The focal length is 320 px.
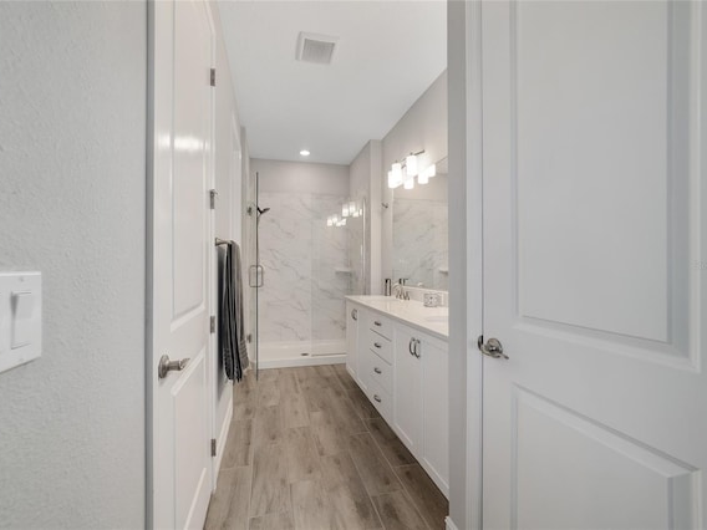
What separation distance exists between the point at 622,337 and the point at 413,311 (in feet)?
5.18

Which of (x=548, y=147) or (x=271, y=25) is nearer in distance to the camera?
(x=548, y=147)

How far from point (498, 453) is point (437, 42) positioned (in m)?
2.29

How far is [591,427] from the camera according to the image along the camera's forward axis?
840 millimetres

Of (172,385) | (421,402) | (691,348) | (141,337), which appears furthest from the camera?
(421,402)

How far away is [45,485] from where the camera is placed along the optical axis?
438 millimetres

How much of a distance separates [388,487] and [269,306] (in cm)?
291

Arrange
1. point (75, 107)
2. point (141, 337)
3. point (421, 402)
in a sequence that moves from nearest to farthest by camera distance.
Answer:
point (75, 107) < point (141, 337) < point (421, 402)

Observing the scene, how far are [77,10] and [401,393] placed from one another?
2.11 metres

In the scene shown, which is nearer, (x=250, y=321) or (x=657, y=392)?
(x=657, y=392)

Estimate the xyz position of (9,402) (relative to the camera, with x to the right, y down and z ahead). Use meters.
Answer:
(-0.42, 0.17, 0.37)

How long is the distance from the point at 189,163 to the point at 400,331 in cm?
149

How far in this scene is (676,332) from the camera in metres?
0.68

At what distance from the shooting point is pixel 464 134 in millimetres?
1227

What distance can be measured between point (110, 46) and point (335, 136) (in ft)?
10.1

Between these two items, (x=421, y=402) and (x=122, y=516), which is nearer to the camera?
(x=122, y=516)

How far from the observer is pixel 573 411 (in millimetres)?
874

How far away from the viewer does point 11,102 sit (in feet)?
1.24

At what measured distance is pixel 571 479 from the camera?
89 cm

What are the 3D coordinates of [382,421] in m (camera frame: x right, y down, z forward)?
(0.21, 1.18, 2.42)

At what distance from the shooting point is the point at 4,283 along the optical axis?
0.36 meters

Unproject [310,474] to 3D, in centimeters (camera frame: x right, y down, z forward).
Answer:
(-24, 117, 177)

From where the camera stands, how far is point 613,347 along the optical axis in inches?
31.1
